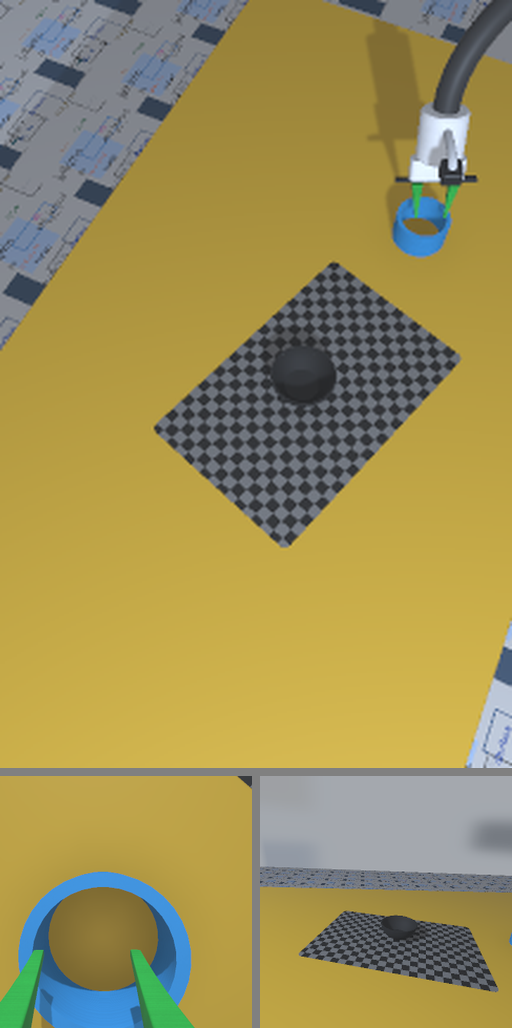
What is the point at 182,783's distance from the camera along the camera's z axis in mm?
194

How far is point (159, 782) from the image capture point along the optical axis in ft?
0.63

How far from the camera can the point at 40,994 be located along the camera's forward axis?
0.15 m

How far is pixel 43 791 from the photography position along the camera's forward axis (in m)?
0.19

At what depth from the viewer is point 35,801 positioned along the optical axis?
186 mm

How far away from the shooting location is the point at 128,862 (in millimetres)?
197

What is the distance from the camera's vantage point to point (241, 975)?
0.698ft
